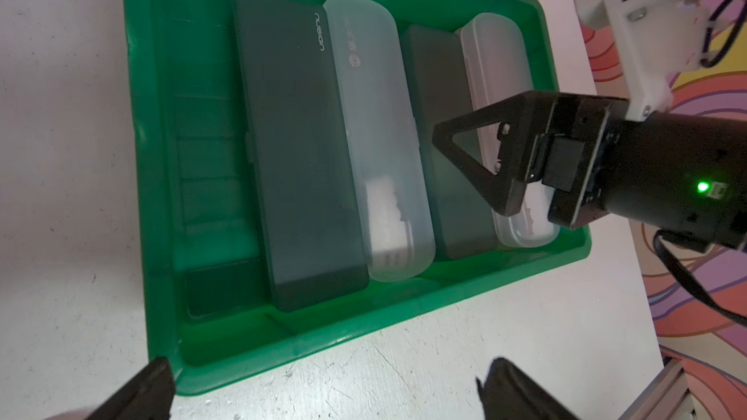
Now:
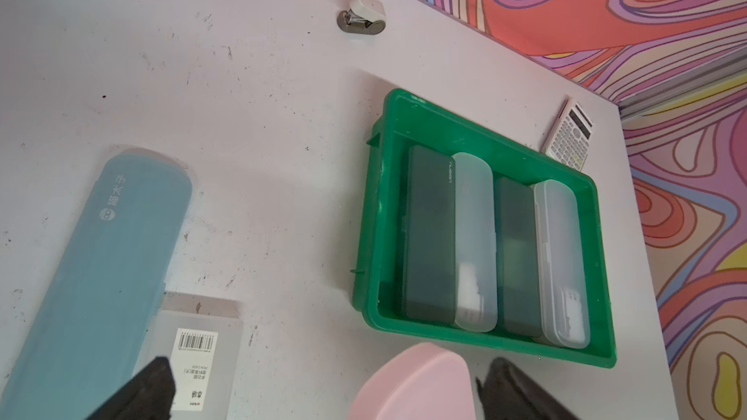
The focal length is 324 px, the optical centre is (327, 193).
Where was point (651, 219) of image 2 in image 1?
[597, 47]
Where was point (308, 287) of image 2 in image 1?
[72, 330]
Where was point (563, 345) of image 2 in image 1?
[525, 248]
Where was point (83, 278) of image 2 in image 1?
out of view
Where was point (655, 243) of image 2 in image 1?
[603, 76]
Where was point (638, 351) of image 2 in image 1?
hidden
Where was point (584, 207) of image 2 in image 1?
[532, 43]
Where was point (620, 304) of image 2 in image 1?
hidden
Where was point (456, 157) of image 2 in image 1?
[329, 5]
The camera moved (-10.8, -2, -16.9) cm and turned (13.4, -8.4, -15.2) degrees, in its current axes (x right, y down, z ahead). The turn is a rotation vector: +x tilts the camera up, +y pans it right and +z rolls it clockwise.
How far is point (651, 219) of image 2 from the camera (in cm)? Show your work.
Same point in image 1: (597, 47)
Lens distortion: small, but non-square pixels can throw off triangulation
Estimated depth ≈ 67.0 cm
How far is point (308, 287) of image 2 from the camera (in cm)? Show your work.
Same point in image 1: (72, 330)
Lens distortion: small, but non-square pixels can throw off triangulation
Estimated depth ≈ 34.1 cm
